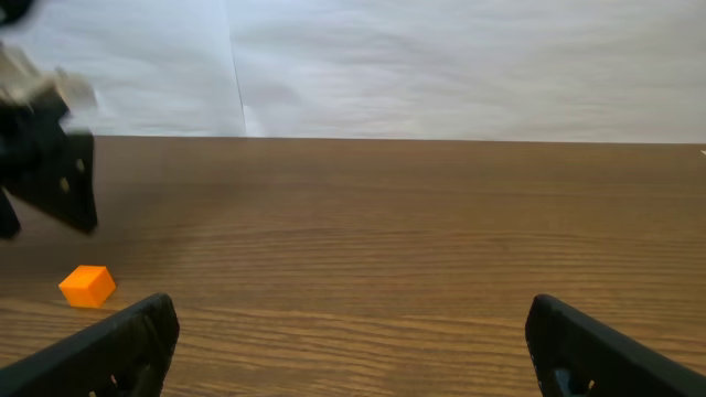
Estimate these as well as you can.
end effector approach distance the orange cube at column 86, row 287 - 162 millimetres
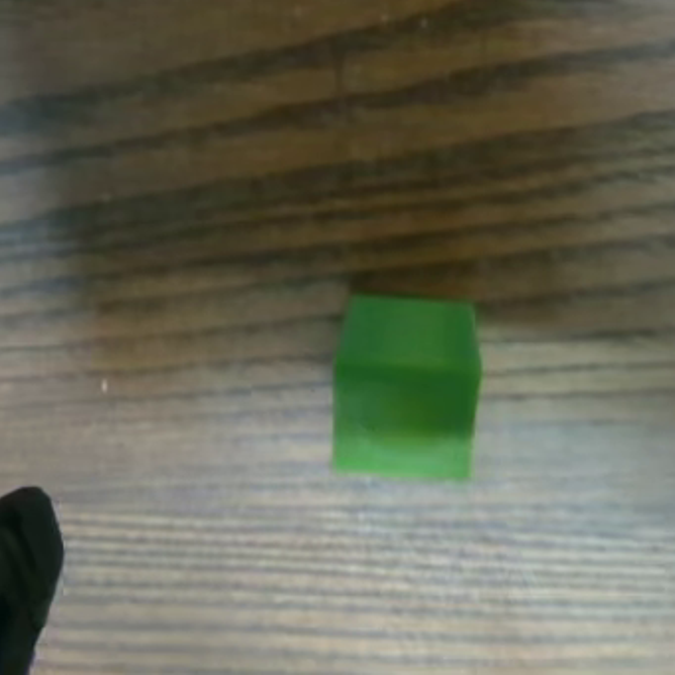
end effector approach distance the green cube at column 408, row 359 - 25 millimetres
